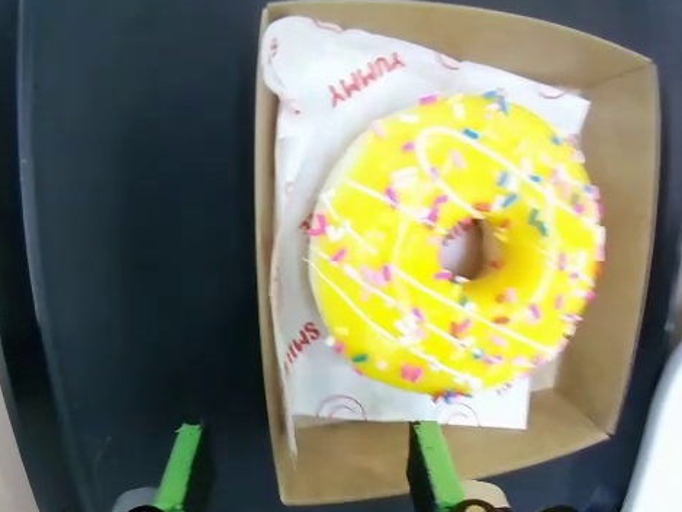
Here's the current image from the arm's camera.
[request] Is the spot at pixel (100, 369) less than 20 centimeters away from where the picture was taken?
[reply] yes
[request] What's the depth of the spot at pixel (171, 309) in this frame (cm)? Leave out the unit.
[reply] 16.5
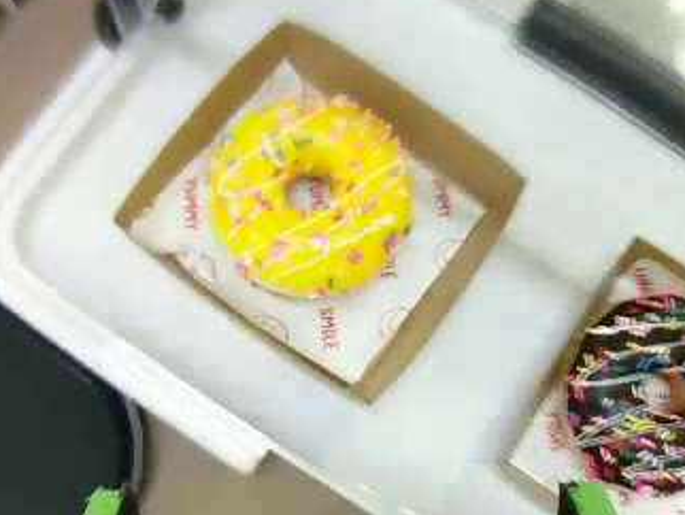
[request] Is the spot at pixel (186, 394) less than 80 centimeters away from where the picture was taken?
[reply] yes
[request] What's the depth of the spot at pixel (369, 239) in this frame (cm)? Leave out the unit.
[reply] 33.1
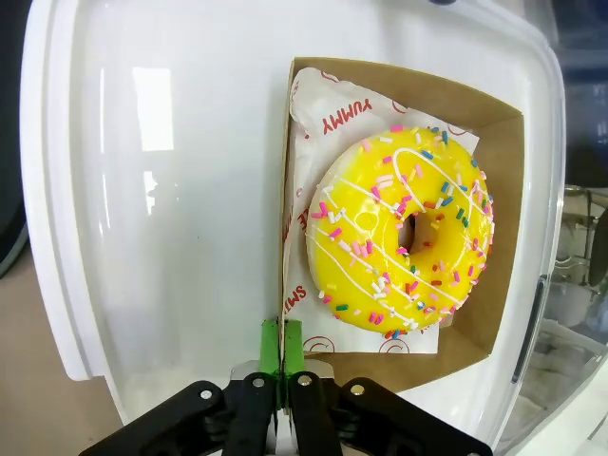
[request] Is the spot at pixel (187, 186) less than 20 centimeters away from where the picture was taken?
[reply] yes
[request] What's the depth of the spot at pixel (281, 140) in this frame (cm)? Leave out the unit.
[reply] 13.8
